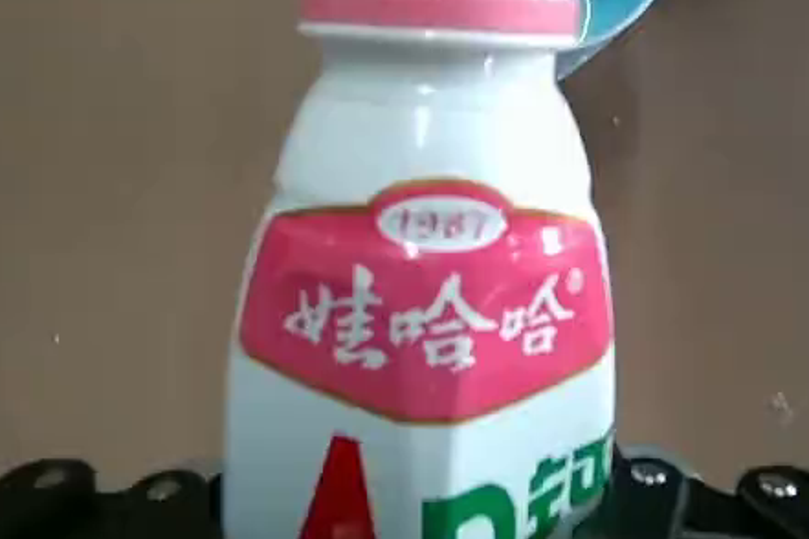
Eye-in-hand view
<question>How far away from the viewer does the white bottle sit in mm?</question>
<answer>84</answer>
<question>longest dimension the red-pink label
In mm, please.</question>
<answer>49</answer>
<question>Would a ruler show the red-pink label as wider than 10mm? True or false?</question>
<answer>True.</answer>
